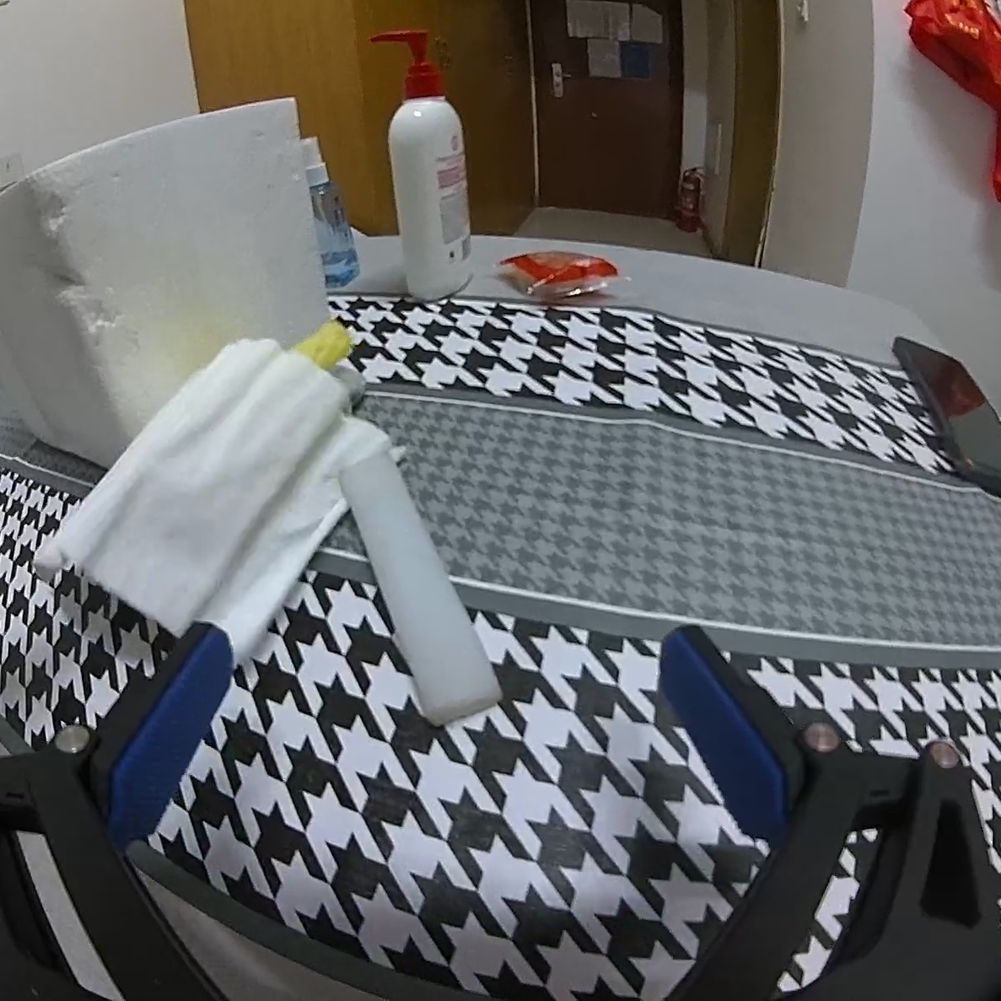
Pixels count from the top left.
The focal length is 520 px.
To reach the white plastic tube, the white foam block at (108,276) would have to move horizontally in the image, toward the right.
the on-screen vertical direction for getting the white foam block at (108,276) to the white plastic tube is down
